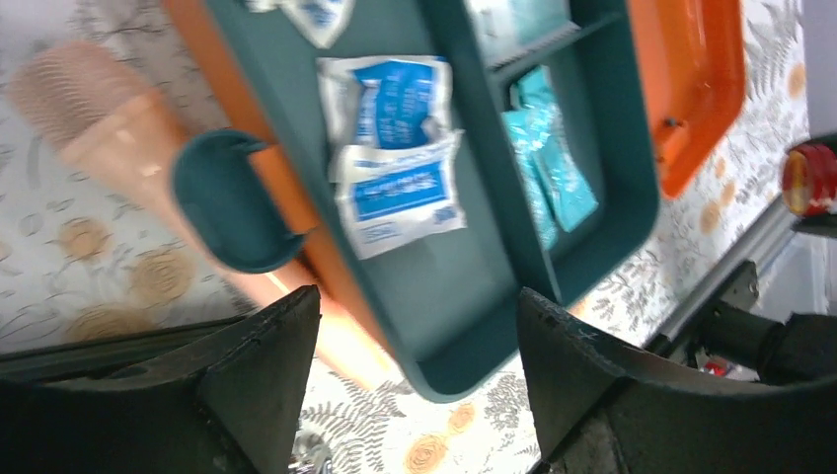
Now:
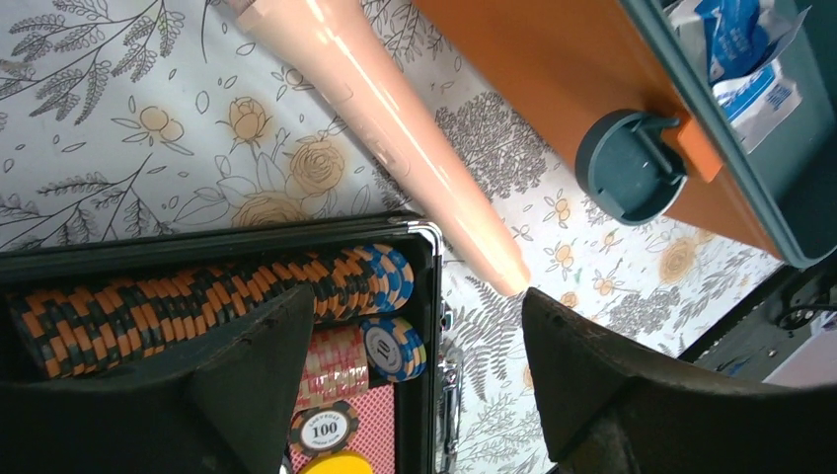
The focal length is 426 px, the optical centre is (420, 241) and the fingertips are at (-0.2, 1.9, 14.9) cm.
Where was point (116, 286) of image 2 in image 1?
out of view
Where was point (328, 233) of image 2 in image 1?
[175, 343]
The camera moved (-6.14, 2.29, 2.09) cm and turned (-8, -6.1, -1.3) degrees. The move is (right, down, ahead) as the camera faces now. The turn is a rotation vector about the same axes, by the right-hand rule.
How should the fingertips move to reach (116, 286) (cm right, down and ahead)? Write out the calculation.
Match in image 1: out of view, so can't triangulate
Estimated depth ≈ 17.1 cm
Right of the camera ≈ -12.4 cm
Down from the camera ≈ 1.8 cm
Offset = (right, down, depth) − fingertips = (-12.4, 1.8, 17.1) − (-0.2, 1.9, 14.9) = (-12.2, -0.1, 2.2) cm
Is that point where the fingertips would close? no
